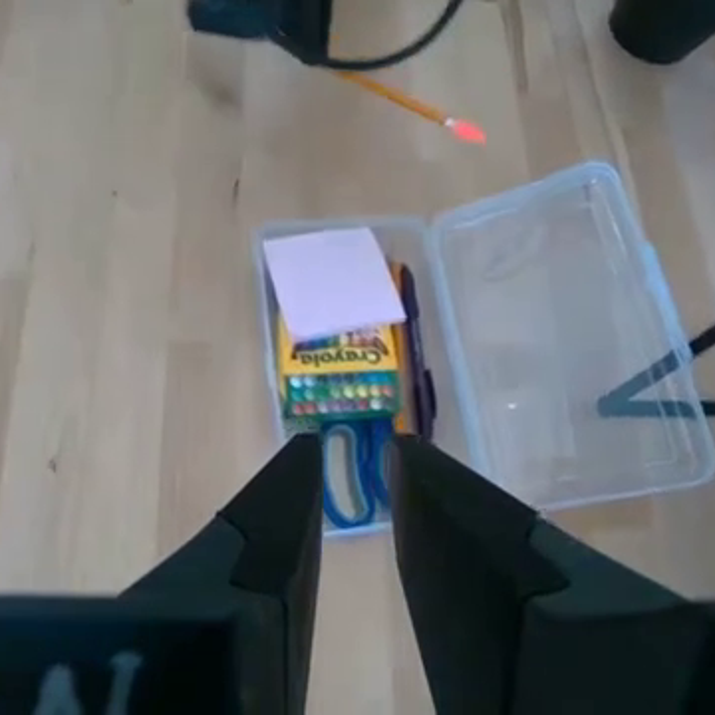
(1) Based on this camera view, which vertical direction (up or down) moves the gripper away from the blue-handled scissors at (350,477)? Answer in JSON.
Solution: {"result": "up"}
(2) To be placed on the green-yellow crayon box at (344,358), does the blue-handled scissors at (350,477) have to go down or up in the frame? Answer in JSON.
Solution: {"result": "up"}
